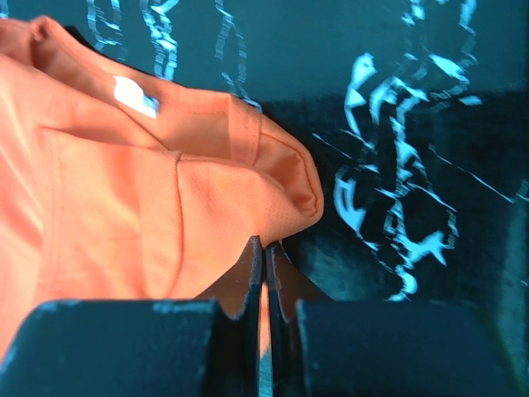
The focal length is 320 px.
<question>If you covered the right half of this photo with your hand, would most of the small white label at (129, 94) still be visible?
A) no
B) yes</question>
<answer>B</answer>
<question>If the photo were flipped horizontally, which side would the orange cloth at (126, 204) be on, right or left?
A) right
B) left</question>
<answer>A</answer>
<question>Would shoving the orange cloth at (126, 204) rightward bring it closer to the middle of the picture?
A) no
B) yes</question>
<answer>B</answer>
